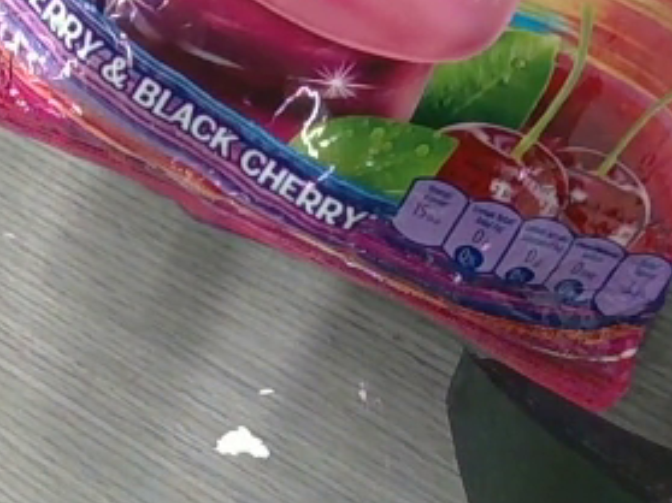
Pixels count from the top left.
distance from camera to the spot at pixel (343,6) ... 132 millimetres
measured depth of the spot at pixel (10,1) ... 142 millimetres
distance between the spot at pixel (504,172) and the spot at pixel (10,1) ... 79 millimetres
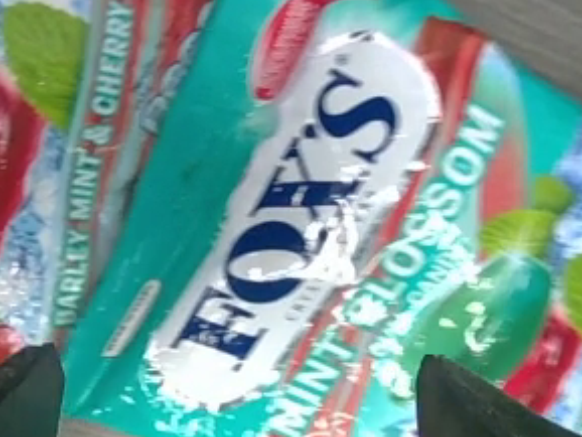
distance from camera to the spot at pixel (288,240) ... 185 millimetres
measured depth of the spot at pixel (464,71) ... 190 millimetres
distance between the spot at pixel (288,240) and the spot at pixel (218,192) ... 20 millimetres
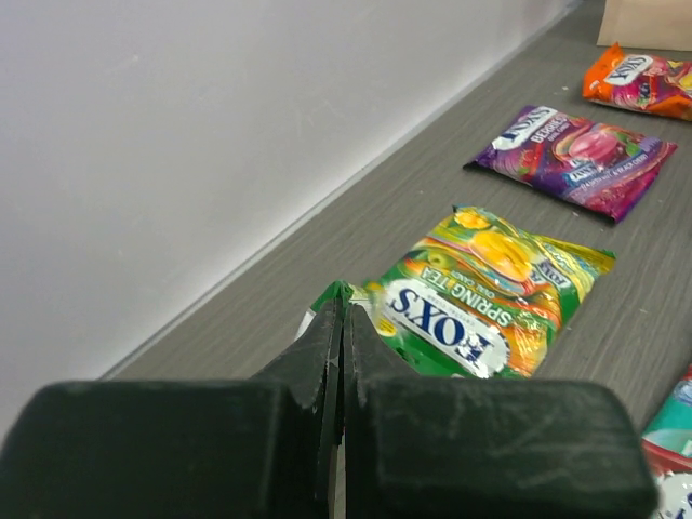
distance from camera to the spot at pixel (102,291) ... 323 millimetres
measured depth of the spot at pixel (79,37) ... 253 millimetres
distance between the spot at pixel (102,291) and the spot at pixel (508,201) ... 364 millimetres
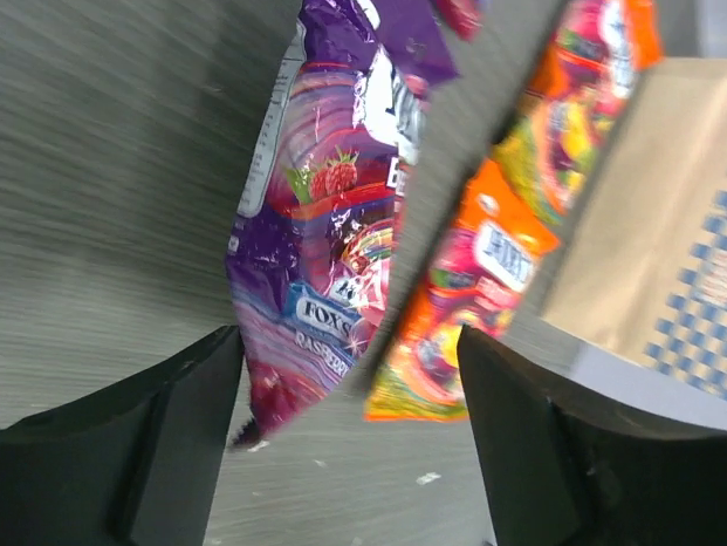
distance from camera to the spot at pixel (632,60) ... 367 millimetres
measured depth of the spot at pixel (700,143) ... 409 millimetres
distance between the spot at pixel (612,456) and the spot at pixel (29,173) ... 169 millimetres
